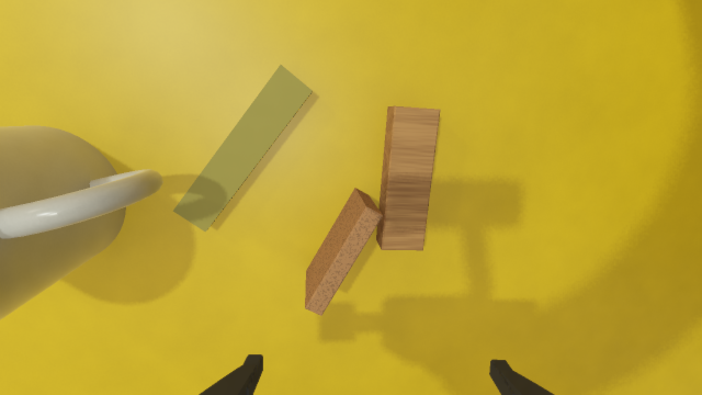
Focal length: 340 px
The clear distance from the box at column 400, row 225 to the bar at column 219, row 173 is 4.1 centimeters.
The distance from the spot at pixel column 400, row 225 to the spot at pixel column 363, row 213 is 3.8 centimeters.
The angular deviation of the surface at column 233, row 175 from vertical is 90 deg.
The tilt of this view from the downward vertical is 16 deg.
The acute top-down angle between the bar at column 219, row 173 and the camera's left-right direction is 51 deg.
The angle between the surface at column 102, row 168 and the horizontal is 89 deg.
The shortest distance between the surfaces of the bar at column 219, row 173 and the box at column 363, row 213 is 5.1 centimeters.
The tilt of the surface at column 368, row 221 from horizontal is 1 deg.
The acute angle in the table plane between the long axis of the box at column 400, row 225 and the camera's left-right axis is 86 deg.
